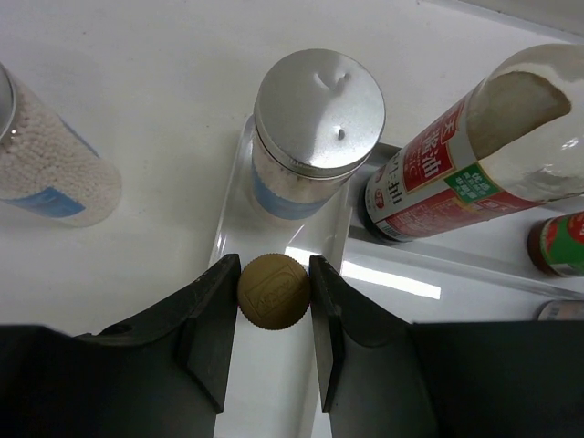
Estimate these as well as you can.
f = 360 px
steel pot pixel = not in the image
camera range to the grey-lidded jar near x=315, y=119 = 155 mm
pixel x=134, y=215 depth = 285 mm
